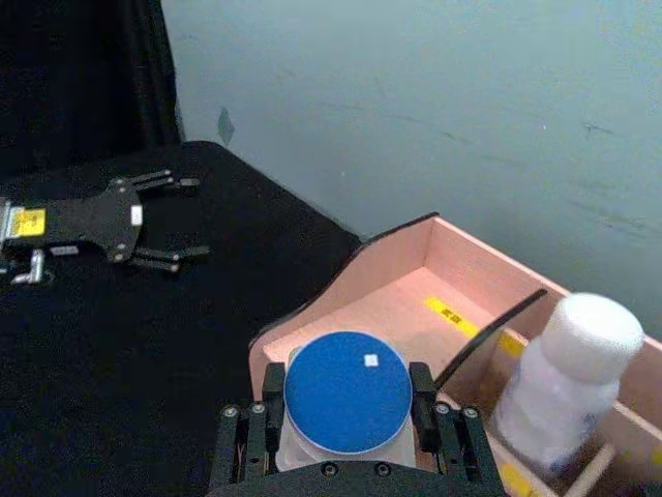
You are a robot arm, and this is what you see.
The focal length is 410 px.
Q1. How far from the camera would you say the spot at pixel column 383, row 481 is?
[A] 5.1 cm
[B] 36.1 cm
[C] 9.8 cm
[D] 18.8 cm
A1. [C]

Q2. Please tell me whether the spot at pixel column 540, row 385 or the spot at pixel column 194, row 340 is farther from the camera.
[A] the spot at pixel column 540, row 385
[B] the spot at pixel column 194, row 340
A2. [B]

Q3. Give me the depth of the spot at pixel column 472, row 332.
[A] 31.7 cm
[B] 17.9 cm
[C] 56.4 cm
A3. [A]

Q4. What's the distance from my viewpoint to the spot at pixel column 387, row 353?
[A] 8.0 cm
[B] 29.8 cm
[C] 57.6 cm
[D] 15.4 cm
A4. [D]

Q5. Which of these two is further from the camera: the spot at pixel column 31, row 191, the spot at pixel column 161, row 415?
[A] the spot at pixel column 31, row 191
[B] the spot at pixel column 161, row 415
A5. [A]

